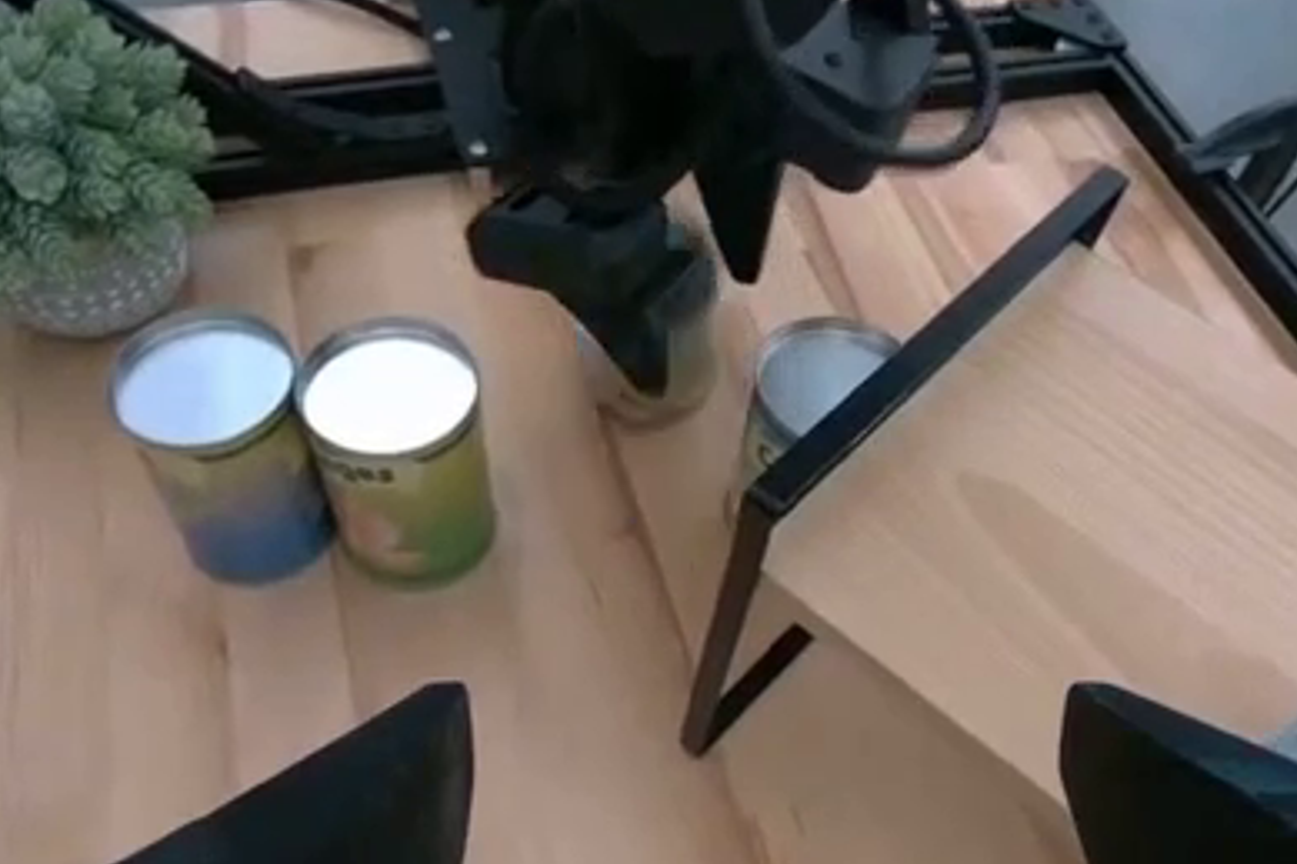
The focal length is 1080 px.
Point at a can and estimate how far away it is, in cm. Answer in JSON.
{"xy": [205, 375], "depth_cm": 40.0}
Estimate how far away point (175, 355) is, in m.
0.404
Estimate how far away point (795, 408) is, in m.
0.417
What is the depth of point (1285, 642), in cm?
31.7
